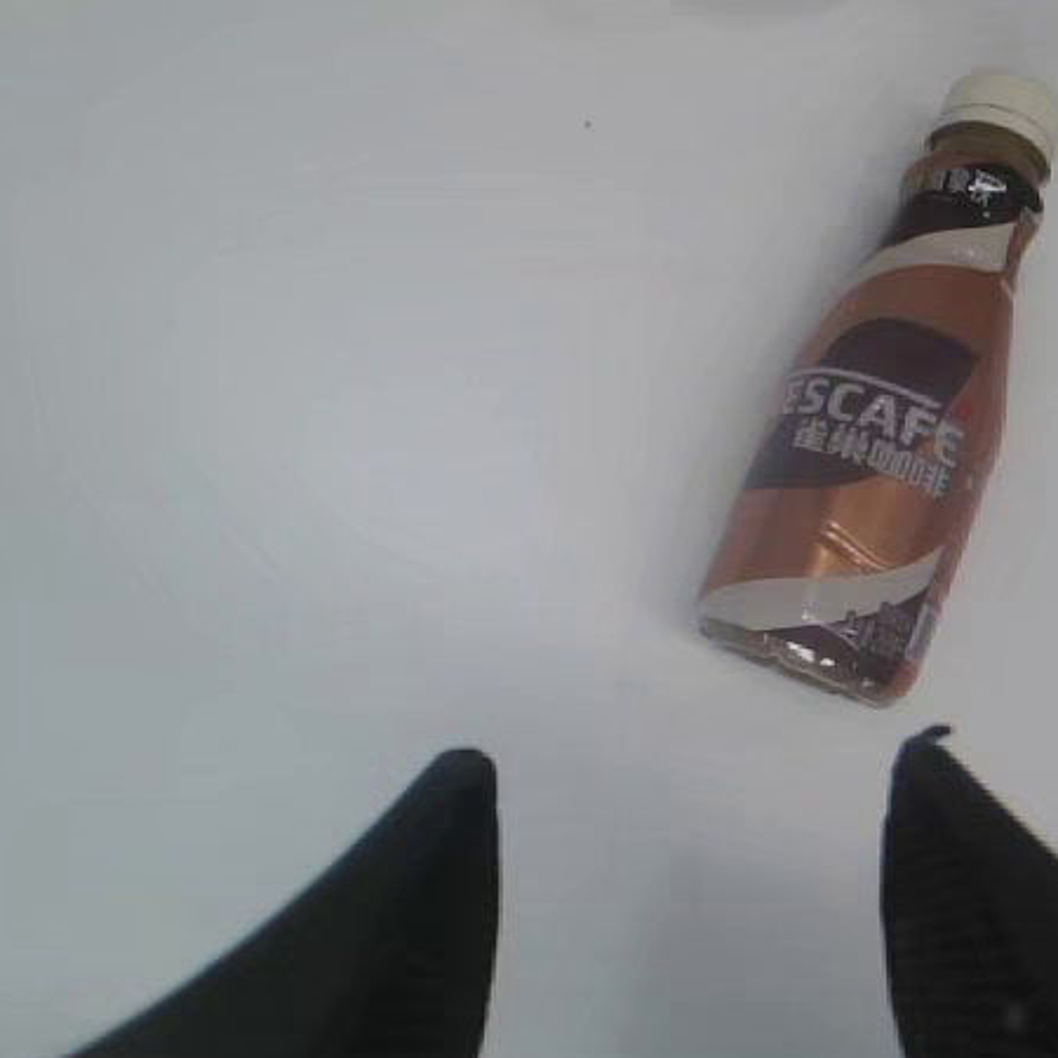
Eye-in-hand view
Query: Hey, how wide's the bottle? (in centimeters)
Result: I'd put it at 5.3cm.
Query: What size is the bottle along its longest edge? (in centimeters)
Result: Around 16.5cm long.
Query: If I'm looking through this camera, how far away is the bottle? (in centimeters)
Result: The depth is 26.8cm.
